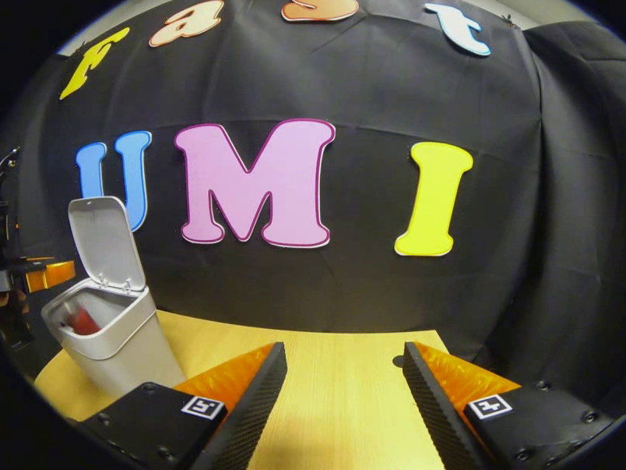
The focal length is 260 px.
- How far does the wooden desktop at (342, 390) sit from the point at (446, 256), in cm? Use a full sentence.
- The vector from the point at (446, 256) to the wooden desktop at (342, 390) has a length of 47.3 centimetres.
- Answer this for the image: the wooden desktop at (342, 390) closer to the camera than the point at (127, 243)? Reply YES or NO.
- NO
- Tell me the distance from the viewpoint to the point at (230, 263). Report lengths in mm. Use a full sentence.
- The distance between the lens and the point at (230, 263) is 617 millimetres.
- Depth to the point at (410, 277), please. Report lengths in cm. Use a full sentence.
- The point at (410, 277) appears at a camera distance of 61.1 centimetres.
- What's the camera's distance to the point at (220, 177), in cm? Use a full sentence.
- In camera coordinates, the point at (220, 177) has a depth of 52.2 centimetres.
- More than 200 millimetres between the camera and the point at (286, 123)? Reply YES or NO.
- YES
